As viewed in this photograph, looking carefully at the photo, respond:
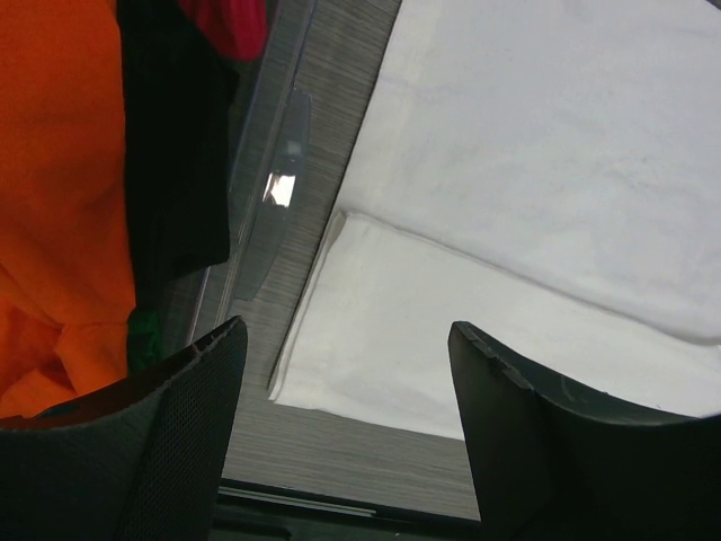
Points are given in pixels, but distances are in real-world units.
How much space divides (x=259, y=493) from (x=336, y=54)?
296mm

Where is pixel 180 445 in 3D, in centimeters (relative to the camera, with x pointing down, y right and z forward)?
(3.6, -3.7, 9.0)

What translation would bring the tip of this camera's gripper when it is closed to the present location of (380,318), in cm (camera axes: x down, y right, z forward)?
(1.3, 1.6, 15.4)

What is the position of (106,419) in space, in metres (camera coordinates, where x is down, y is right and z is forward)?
(0.022, -0.038, 0.066)

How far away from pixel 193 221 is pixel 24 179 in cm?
5.5

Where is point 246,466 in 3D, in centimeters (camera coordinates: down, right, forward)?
(13.4, -8.0, 30.5)

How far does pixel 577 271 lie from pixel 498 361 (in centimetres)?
26.4

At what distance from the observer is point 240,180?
18.1 cm

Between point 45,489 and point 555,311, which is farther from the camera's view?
point 555,311

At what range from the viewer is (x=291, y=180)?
0.884 ft

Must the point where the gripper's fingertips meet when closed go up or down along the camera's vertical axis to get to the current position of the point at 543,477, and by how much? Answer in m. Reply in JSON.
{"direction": "down", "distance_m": 0.018}

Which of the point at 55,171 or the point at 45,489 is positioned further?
the point at 55,171

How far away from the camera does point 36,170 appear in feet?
0.472

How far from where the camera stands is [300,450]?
31.2 centimetres

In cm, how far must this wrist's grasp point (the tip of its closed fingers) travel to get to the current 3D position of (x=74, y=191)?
11.1

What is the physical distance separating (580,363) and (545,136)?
181mm

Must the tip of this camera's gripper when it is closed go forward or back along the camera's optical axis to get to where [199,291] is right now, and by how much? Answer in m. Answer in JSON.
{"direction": "forward", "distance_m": 0.040}

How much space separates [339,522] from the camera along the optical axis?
33.4 cm

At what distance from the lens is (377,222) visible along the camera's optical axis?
0.287m

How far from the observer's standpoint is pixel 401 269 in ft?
0.981

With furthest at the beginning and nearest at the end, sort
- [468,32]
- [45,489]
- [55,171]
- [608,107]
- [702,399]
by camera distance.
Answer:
[702,399] > [608,107] > [468,32] > [55,171] > [45,489]

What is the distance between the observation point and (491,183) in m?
0.300

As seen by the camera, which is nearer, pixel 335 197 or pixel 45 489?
pixel 45 489

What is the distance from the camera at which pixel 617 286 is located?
34.4cm

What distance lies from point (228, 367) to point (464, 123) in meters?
0.229

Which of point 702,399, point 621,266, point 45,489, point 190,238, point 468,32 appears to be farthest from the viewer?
point 702,399

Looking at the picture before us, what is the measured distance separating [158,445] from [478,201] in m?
0.262
